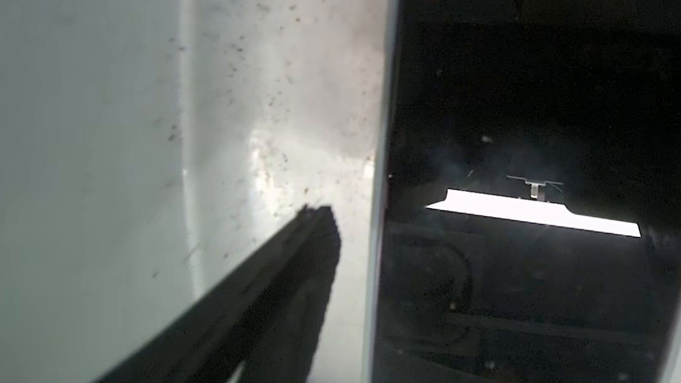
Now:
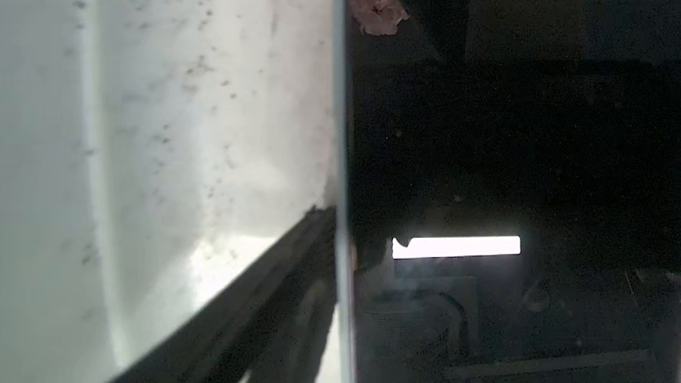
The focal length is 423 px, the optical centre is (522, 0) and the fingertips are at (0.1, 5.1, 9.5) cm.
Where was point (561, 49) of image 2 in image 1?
[606, 21]
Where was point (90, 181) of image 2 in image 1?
[180, 73]
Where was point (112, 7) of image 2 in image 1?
out of view
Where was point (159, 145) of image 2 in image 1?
[234, 52]
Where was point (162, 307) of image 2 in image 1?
[224, 191]
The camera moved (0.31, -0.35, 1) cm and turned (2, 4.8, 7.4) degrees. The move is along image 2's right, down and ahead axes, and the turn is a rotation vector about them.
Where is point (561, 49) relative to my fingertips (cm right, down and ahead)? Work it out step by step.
In image 1: (606, 21)
Lens distortion: small
Without the rotation = (606, 21) rotated by (-2, -4.8, -7.4) degrees = (573, 27)
Disparity in y = 27 - 49 = -22 px
Pixels from centre = 27 - 0 = 27 px
Depth = (focal length × move down - pixels from centre × move ahead) / disparity = (423 × (-0.35) - 27 × 1) / (-22) = (-148.05 - 27) / (-22) = -175.05 / (-22) = 8.0 cm
Right of the camera = (x - centre x) × depth / focal length = (561 - 522) × 8.0 / 423 = 0.7 cm
Down from the camera = (y - centre y) × depth / focal length = (49 - 0) × 8.0 / 423 = 0.9 cm
From the fingertips = (right, down, depth) - fingertips = (0.7, 0.9, 8.0) - (0.1, 5.1, 9.5) = (0.6, -4.2, -1.5) cm
If I closed now, would that point be between the fingertips? no
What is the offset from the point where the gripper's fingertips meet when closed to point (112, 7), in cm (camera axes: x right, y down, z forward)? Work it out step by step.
In image 1: out of view, so can't triangulate
Estimated depth ≈ 8.7 cm
Right of the camera = (x - centre x) × depth / focal length = (112 - 522) × 8.7 / 423 = -8.4 cm
Down from the camera = (y - centre y) × depth / focal length = (7 - 0) × 8.7 / 423 = 0.1 cm
From the fingertips = (right, down, depth) - fingertips = (-8.4, 0.1, 8.7) - (0.1, 5.1, 9.5) = (-8.5, -5.0, -0.8) cm
If I closed now, would that point be between the fingertips? no
